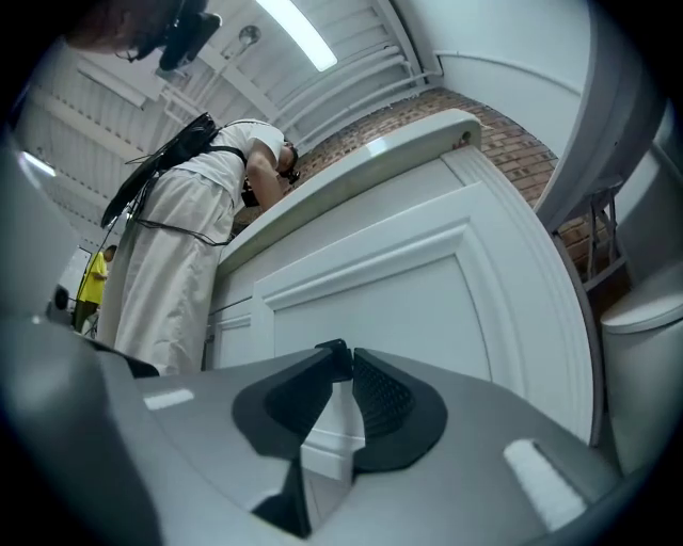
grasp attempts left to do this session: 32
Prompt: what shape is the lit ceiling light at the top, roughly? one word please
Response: rectangular

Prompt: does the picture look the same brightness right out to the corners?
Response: no, the corners fade to black around the round fisheye view.

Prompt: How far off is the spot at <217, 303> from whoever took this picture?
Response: The spot at <217, 303> is at a depth of 357 mm.

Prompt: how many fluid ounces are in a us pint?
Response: there are 16 us fluid ounces in a us pint.

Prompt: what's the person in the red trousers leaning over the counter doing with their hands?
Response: the trousers of the person leaning over are off-white, not red, and their hands are hard to make out.

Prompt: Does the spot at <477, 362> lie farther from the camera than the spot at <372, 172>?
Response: No.

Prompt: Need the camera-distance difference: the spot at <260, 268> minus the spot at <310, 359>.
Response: The difference in camera distance, the spot at <260, 268> minus the spot at <310, 359>, is 189 mm.

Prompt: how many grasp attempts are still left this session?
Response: 32 grasp attempts

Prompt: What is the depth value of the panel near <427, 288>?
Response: The distance from the camera to the panel near <427, 288> is 127 mm.

